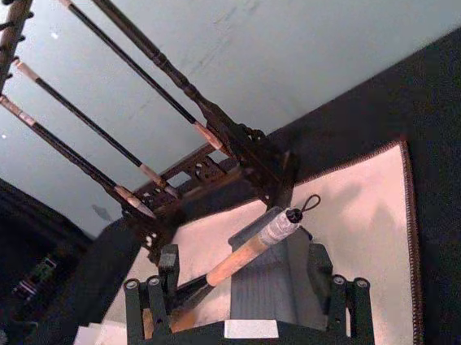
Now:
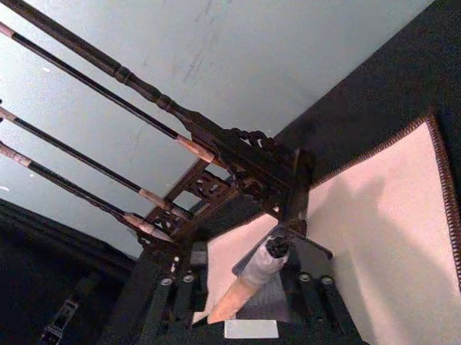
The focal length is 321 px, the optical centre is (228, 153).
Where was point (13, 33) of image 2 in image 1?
[70, 3]
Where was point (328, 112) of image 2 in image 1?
[315, 125]
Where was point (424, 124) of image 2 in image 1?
[398, 146]
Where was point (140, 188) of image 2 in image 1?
[141, 163]
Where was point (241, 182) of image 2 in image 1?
[244, 169]
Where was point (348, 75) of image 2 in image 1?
[336, 97]
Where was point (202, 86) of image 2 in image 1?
[206, 82]
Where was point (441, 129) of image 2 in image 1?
[410, 153]
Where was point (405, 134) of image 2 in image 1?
[381, 152]
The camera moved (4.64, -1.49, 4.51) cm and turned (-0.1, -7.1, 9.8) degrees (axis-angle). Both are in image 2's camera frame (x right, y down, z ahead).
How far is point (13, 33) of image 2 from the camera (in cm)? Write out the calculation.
Match in image 1: (70, 3)
Lens distortion: small
Without the rotation = (70, 3) rotated by (0.1, 7.1, -9.8) degrees = (95, 35)
Shift in x = 95 − 13 = 82 px
Pixels from centre = 95 − 228 = -133 px
Depth = (focal length × move right − pixels from centre × move ahead) ÷ shift = (321 × 4.64 − (-133) × 4.51) ÷ 82 = (1489.44 − (-599.83)) ÷ 82 = 2089.27 ÷ 82 = 25.5 cm
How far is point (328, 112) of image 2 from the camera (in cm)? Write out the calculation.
Match in image 1: (315, 125)
Lens distortion: small
Without the rotation = (315, 125) rotated by (0.1, 7.1, -9.8) degrees = (353, 105)
Shift in x = 353 − 328 = 25 px
Pixels from centre = 353 − 228 = 125 px
Depth = (focal length × move right − pixels from centre × move ahead) ÷ shift = (321 × 4.64 − 125 × 4.51) ÷ 25 = (1489.44 − 563.75) ÷ 25 = 925.69 ÷ 25 = 37.0 cm
